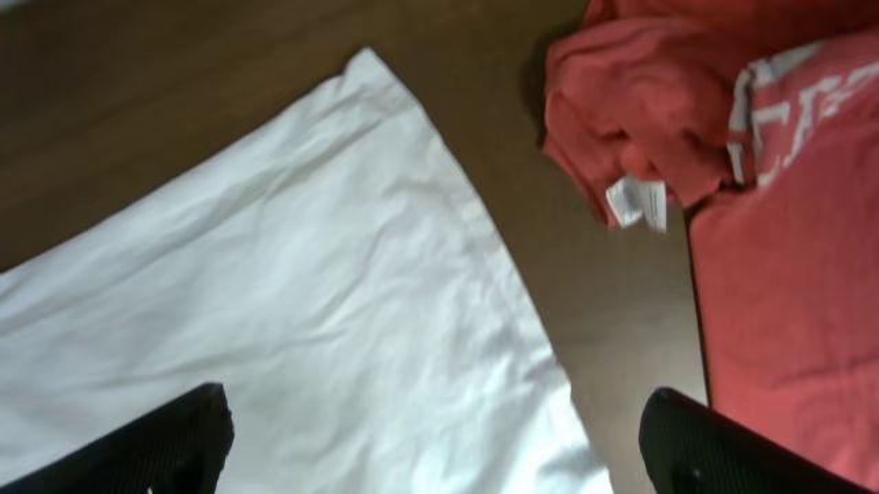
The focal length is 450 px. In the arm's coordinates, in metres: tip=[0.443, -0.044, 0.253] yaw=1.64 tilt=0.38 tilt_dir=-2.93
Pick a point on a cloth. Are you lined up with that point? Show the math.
Cloth: pixel (300, 279)
Where the gripper would land: (456, 272)
Error right in the picture ≈ -0.129 m
Error up in the picture ≈ -0.007 m
Picture right, in the arm's axes = (cos(yaw), sin(yaw)) = (cos(1.64), sin(1.64)) = (-0.069, 0.998)
Picture up, in the arm's axes = (-sin(yaw), cos(yaw)) = (-0.998, -0.069)
Move = error right × picture right + error up × picture up = -0.129 × (-0.069, 0.998) + (-0.007) × (-0.998, -0.069) = (0.016, -0.128) m
New position = tip + move = (0.443, -0.044) + (0.016, -0.128) = (0.459, -0.172) m
Length of the move = √(0.016² + (-0.128)²) = 0.129 m
Lined up (within 0.02 m)? 0.129 ≥ 0.02, so no
